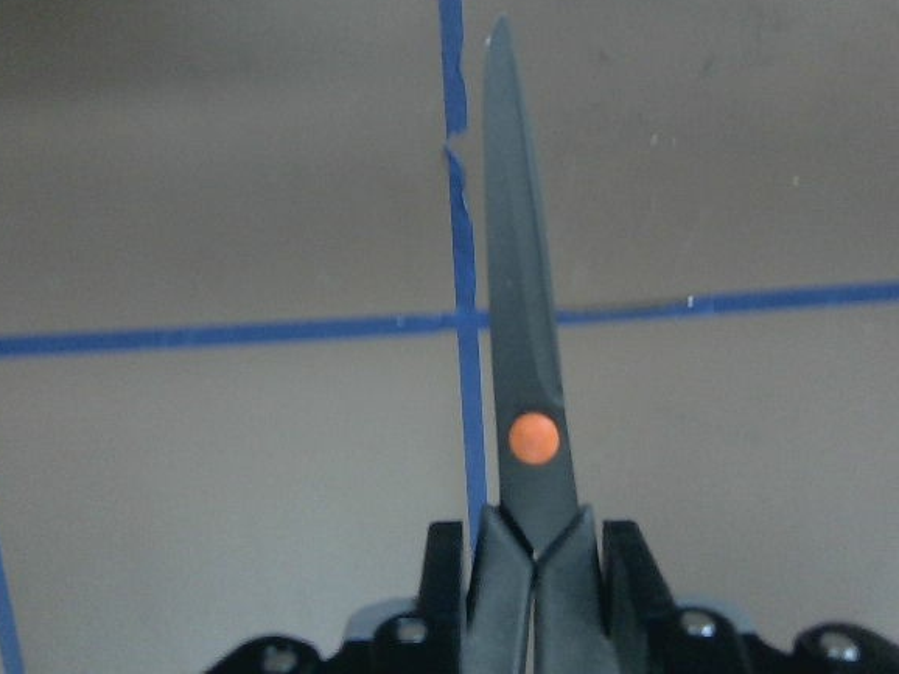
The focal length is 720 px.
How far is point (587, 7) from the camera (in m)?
0.316
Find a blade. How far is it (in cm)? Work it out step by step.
Pixel: (535, 494)
Edges: (490, 289), (549, 285)
Apparent size = sqrt((549 - 490)**2 + (289 - 285)**2) = 59 px
Actual size ~ 1.2 cm
Distance from the camera = focal length * actual size / apparent size = 720 * 1.2 / 59 = 14.6 cm
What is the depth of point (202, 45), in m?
0.309
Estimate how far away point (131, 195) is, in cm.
31.8
